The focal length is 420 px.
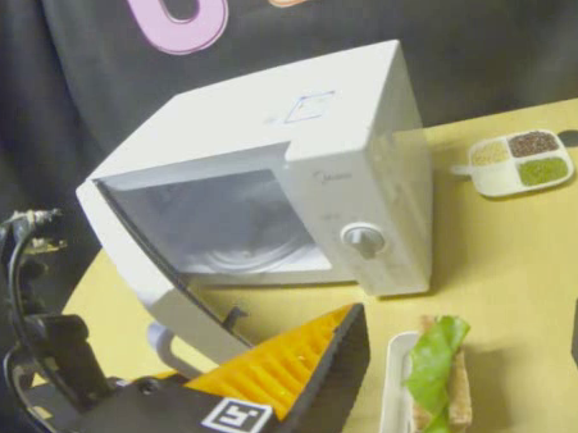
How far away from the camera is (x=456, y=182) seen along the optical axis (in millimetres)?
590

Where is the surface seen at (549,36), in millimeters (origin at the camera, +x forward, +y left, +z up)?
(531, -424, 348)

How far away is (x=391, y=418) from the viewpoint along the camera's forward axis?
1.054 ft

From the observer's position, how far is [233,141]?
1.406 feet

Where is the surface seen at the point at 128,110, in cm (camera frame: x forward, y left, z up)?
(95.6, 42.6, 25.9)

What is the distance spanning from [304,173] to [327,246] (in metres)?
0.117

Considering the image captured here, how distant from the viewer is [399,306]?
470 mm

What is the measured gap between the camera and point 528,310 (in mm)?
374

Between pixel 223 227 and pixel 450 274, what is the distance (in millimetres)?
365

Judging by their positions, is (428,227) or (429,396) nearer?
(429,396)

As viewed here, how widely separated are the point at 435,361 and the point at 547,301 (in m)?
0.212

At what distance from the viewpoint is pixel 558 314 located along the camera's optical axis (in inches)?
13.73

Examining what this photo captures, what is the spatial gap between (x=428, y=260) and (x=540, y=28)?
489 millimetres

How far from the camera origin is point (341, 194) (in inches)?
14.65

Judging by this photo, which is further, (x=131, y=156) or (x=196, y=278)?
(x=196, y=278)

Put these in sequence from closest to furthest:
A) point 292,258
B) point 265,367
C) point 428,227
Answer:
1. point 265,367
2. point 428,227
3. point 292,258

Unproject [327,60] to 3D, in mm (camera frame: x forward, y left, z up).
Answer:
(540, -43, 242)

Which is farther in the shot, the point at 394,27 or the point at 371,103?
the point at 394,27

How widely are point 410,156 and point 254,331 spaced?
13.18 inches

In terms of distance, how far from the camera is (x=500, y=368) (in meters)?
0.344

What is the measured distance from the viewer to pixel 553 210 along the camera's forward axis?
45.3 cm

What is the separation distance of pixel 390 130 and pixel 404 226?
11.0 centimetres

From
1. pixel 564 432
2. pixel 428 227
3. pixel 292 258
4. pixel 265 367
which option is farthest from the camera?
pixel 292 258
